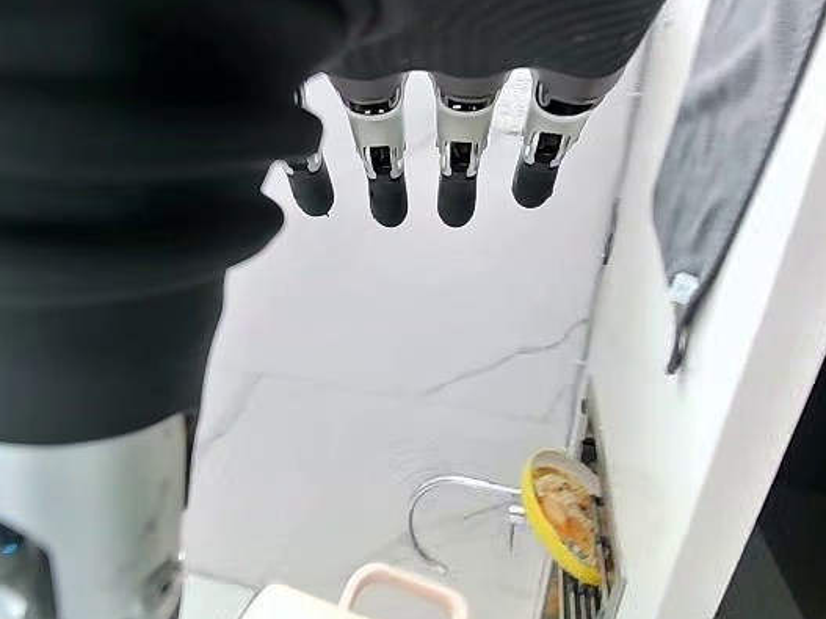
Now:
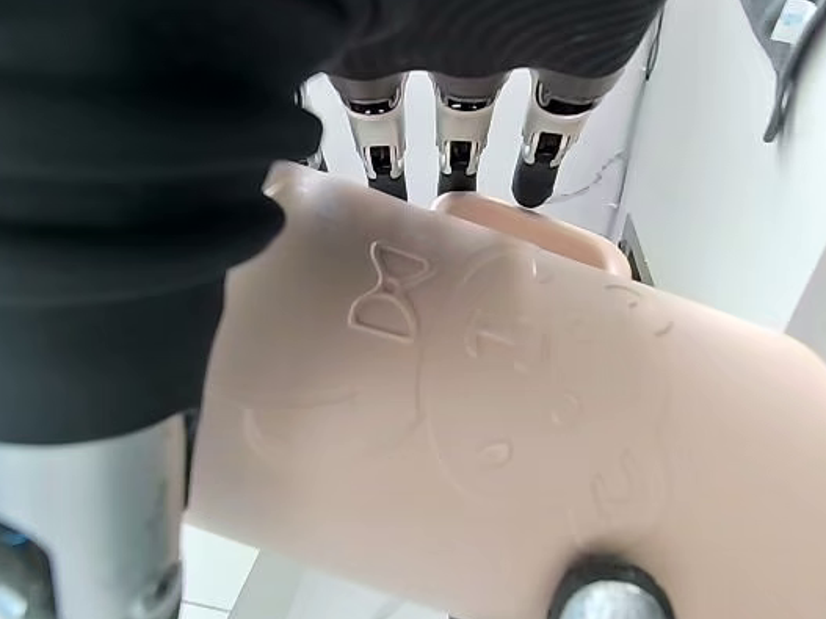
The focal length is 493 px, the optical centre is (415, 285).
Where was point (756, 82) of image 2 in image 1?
[664, 319]
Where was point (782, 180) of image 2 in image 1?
[678, 413]
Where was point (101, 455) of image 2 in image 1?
on the gripper
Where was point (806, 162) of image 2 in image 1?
[691, 404]
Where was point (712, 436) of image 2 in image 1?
out of view
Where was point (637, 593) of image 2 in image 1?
out of view
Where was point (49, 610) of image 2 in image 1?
on the gripper
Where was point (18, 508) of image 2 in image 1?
on the gripper
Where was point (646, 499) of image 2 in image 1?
out of view
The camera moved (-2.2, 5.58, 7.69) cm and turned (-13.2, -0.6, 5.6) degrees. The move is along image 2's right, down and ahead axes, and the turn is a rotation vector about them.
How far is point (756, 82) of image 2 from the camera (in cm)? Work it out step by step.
Same point in image 1: (664, 319)
Lens distortion: small
Without the rotation = (664, 319) rotated by (13.2, 0.6, -5.6) degrees = (671, 179)
Parallax in y = 179 - 82 = 97 px
Pixels from centre = 179 - 285 = -106 px
Depth = (focal length * move down - pixels from centre * move ahead) / parallax = (493 * 5.58 - (-106) * 7.69) / 97 = (2750.94 - (-815.14)) / 97 = 3566.08 / 97 = 36.8 cm
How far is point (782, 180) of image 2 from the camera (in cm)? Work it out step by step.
Same point in image 1: (678, 413)
Lens distortion: small
Without the rotation = (678, 413) rotated by (13.2, 0.6, -5.6) degrees = (683, 272)
Parallax in x = 683 - 782 = -99 px
Pixels from centre = 683 - 415 = 268 px
Depth = (focal length * move right - pixels from centre * move ahead) / parallax = (493 * (-2.2) - 268 * 7.69) / (-99) = (-1084.6 - 2060.92) / (-99) = -3145.52 / (-99) = 31.8 cm
